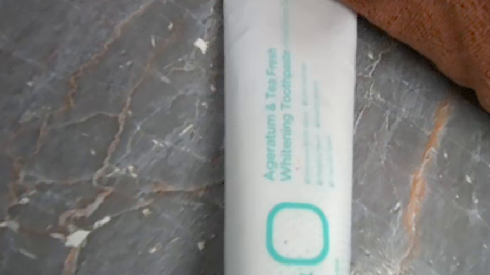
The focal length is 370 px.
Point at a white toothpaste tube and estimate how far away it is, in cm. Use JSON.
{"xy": [287, 28], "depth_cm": 11.3}
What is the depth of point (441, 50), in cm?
12.8
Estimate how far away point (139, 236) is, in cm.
10.0
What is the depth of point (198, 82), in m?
0.117
